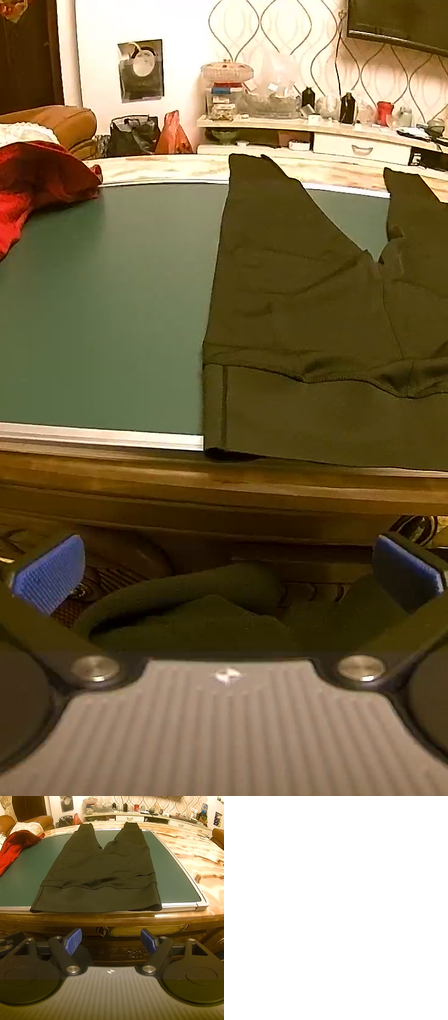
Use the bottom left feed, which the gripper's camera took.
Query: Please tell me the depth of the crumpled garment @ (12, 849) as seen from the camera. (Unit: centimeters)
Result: 47.8 centimeters
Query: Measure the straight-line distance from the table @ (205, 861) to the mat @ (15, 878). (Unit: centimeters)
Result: 77.7 centimeters
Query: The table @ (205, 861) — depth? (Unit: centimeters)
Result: 43.2 centimeters
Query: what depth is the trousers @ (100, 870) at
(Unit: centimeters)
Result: 33.5 centimeters
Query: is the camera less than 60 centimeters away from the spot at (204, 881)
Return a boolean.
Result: true
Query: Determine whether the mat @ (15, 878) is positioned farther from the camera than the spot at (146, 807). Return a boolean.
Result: false
